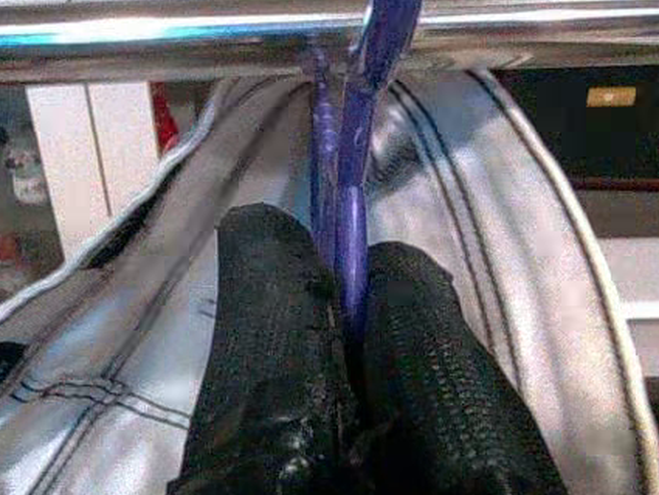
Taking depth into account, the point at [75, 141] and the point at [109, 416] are 58.6 centimetres apart.
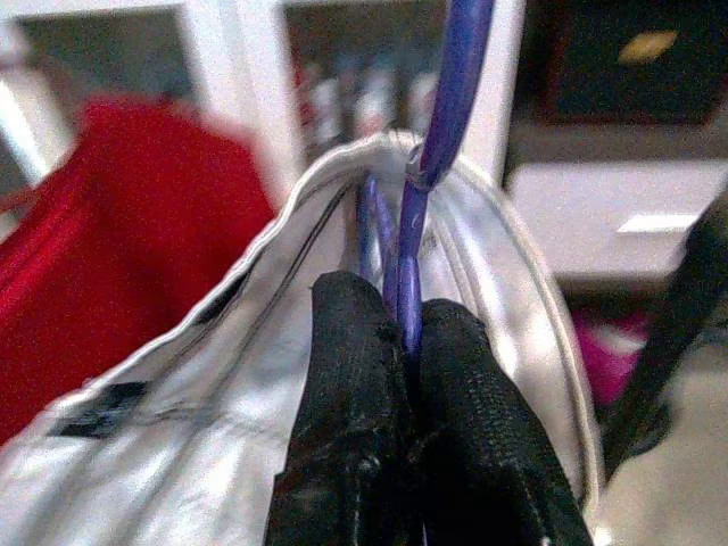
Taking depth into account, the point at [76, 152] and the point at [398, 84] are 55.5 centimetres apart.
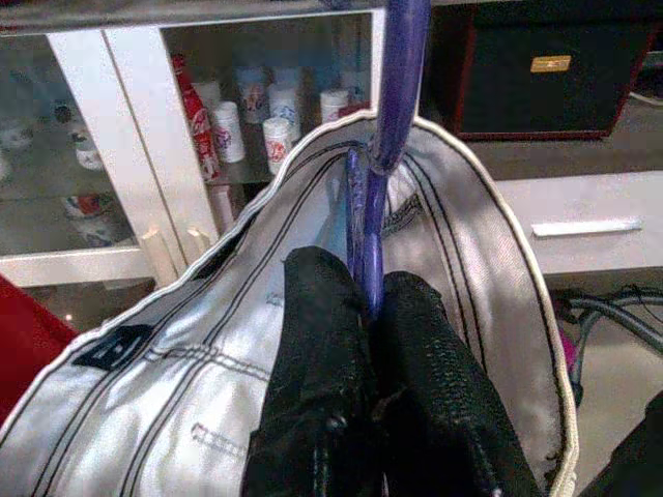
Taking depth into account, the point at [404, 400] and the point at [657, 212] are 77.3 centimetres apart.
